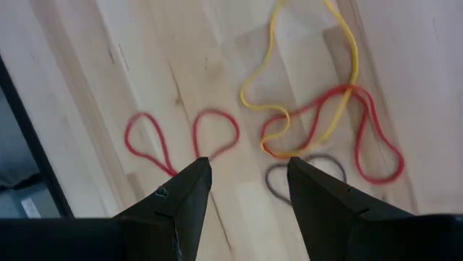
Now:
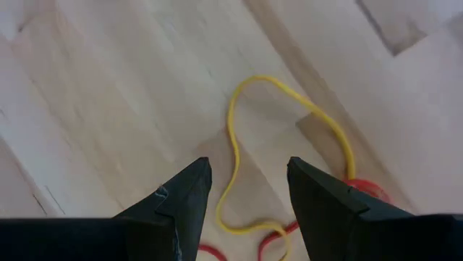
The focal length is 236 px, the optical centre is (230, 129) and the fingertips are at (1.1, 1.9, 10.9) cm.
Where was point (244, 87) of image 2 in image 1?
out of view
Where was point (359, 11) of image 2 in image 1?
out of view
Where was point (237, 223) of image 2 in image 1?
[253, 99]
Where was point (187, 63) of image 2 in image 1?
out of view
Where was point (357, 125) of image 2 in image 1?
[369, 43]
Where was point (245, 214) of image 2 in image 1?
[262, 95]
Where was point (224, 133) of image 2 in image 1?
[266, 26]
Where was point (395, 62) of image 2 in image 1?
out of view
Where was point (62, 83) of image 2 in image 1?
out of view
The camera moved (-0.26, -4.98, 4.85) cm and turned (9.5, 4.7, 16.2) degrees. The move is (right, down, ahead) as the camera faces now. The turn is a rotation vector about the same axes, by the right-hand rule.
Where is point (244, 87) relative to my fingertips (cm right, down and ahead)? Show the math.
Match in image 1: out of view, so can't triangulate
Estimated depth: about 12.9 cm
Right of the camera = (x - centre x) * depth / focal length = (244 - 230) * 12.9 / 236 = 0.8 cm
Down from the camera = (y - centre y) * depth / focal length = (87 - 129) * 12.9 / 236 = -2.3 cm
From the fingertips = (right, down, depth) - fingertips = (0.8, -2.3, 12.9) - (1.1, 1.9, 10.9) = (-0.3, -4.2, 2.0) cm
Is that point where the fingertips would close? no
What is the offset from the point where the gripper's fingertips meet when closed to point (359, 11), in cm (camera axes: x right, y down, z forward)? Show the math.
Match in image 1: out of view, so can't triangulate
Estimated depth: about 11.4 cm
Right of the camera = (x - centre x) * depth / focal length = (359 - 230) * 11.4 / 236 = 6.2 cm
Down from the camera = (y - centre y) * depth / focal length = (11 - 129) * 11.4 / 236 = -5.7 cm
From the fingertips = (right, down, depth) - fingertips = (6.2, -5.7, 11.4) - (1.1, 1.9, 10.9) = (5.1, -7.6, 0.5) cm
Is that point where the fingertips would close? no
